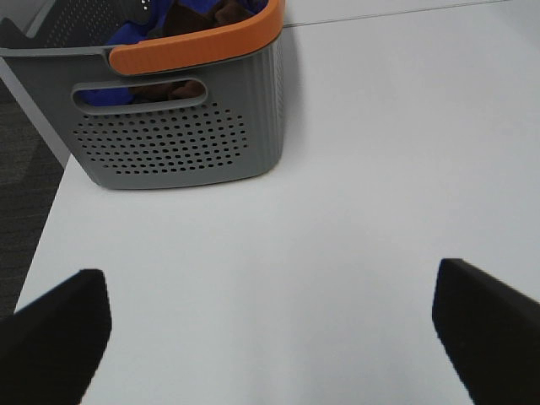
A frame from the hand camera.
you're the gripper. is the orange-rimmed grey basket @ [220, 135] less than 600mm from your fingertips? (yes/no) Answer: yes
